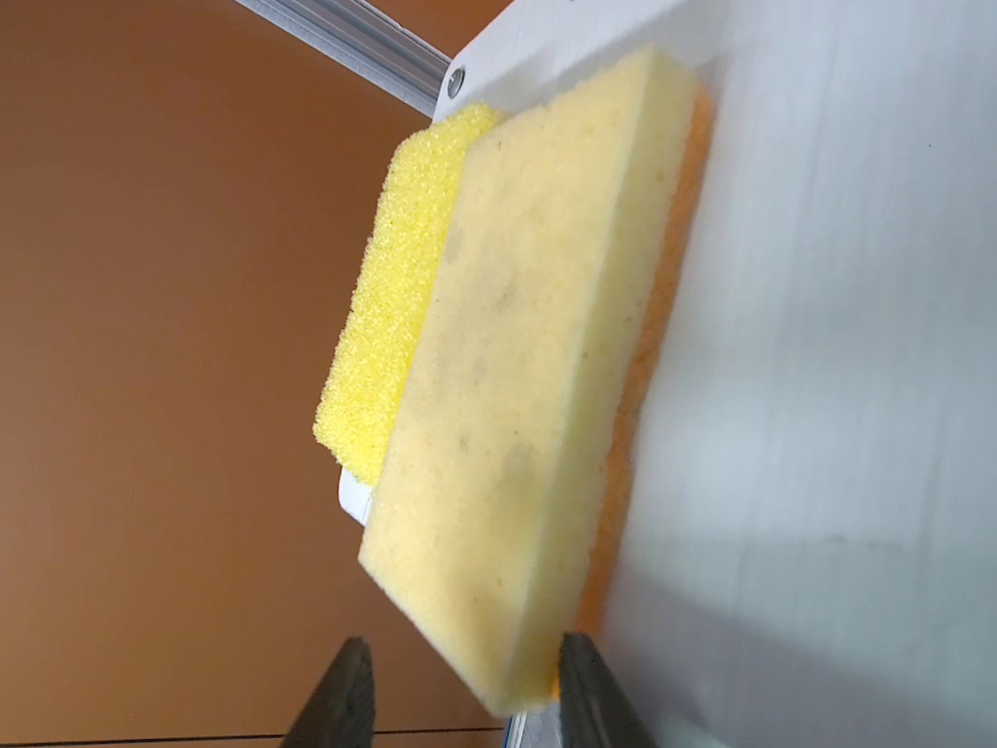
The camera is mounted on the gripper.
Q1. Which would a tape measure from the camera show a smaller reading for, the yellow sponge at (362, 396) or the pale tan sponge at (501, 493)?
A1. the pale tan sponge

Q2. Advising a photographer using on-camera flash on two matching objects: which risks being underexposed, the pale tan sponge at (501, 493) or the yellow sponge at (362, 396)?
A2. the yellow sponge

